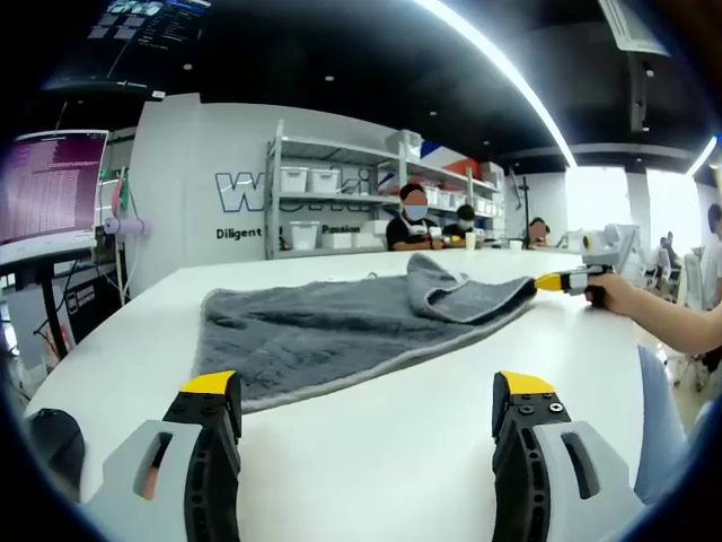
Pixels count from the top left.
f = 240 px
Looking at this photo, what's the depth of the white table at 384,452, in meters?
Approximately 0.101 meters.
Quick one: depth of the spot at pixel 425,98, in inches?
Somewhere near 99.7 inches.
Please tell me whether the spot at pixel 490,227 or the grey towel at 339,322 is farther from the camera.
The spot at pixel 490,227 is the more distant one.
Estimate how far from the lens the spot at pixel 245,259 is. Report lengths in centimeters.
It's 250.3 centimeters away.
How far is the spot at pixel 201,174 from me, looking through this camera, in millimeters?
Close to 2044 millimeters.
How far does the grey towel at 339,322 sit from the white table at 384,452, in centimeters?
About 16.8 centimeters, straight-line.
